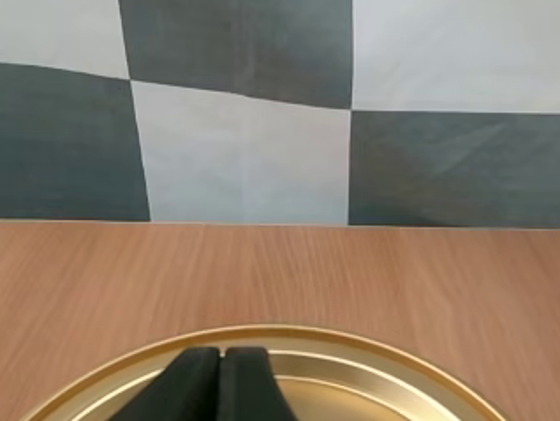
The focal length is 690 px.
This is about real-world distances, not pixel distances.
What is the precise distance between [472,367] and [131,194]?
0.293 meters

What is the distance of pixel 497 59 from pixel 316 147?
130mm

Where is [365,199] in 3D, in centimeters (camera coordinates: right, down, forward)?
(5.8, -0.7, 46.6)

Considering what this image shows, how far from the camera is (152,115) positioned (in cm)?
48.1

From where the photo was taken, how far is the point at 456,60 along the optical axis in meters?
0.433

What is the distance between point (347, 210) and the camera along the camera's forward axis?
472mm

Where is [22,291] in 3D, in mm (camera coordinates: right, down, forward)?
(-148, 46, 397)

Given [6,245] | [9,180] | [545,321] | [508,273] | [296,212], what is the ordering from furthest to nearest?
[9,180] > [296,212] > [6,245] > [508,273] > [545,321]

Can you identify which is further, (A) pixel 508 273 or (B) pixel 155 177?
(B) pixel 155 177

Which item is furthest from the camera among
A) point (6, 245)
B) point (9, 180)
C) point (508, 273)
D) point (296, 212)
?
point (9, 180)

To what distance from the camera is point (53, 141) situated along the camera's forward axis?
1.695 feet

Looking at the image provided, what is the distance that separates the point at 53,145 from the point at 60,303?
17.3cm

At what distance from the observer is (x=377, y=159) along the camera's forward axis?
453 millimetres

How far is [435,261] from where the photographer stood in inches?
16.53

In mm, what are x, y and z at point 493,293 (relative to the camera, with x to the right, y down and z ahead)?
(123, 48, 391)

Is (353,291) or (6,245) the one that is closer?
(353,291)

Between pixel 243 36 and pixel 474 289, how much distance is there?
0.212 m

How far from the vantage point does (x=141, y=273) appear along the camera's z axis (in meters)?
0.412

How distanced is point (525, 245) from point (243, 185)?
19.5 cm

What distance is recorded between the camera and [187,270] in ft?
1.356

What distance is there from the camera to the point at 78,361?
0.344 meters

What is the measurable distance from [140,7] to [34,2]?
0.255 feet
